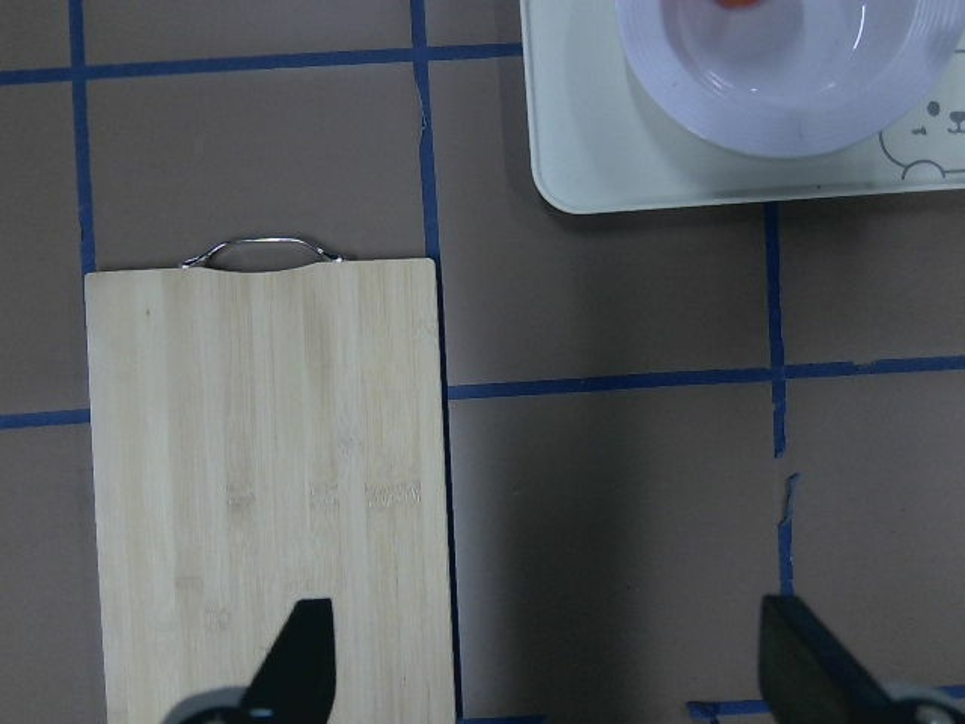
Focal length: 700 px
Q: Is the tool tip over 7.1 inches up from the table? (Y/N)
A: Y
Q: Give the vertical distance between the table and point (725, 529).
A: 0.0 inches
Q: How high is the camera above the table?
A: 19.3 inches
